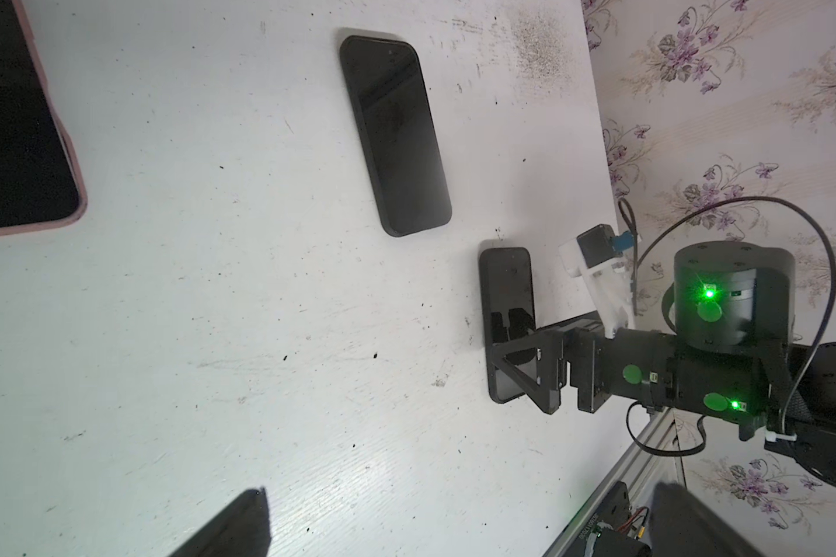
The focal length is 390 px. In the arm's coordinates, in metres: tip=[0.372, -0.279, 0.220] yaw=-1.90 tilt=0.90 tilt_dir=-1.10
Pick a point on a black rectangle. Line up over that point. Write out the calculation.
Black rectangle: pixel (383, 76)
Where the gripper would land: (239, 406)
Offset right in the image ~ 0.089 m
Offset up in the image ~ 0.242 m
Image right, in the arm's axes = (cos(yaw), sin(yaw)) = (cos(-1.90), sin(-1.90)) = (-0.323, -0.946)
Image up, in the arm's axes = (-sin(yaw), cos(yaw)) = (0.946, -0.323)
Move = offset right * image right + offset up * image up = 0.089 * (-0.323, -0.946) + 0.242 * (0.946, -0.323) = (0.200, -0.162) m
New position = tip + move = (0.372, -0.279) + (0.200, -0.162) = (0.572, -0.441) m
Distance to move = sqrt(0.200**2 + (-0.162)**2) = 0.257 m
Already lined up (within 0.02 m)? 0.257 >= 0.02, so no
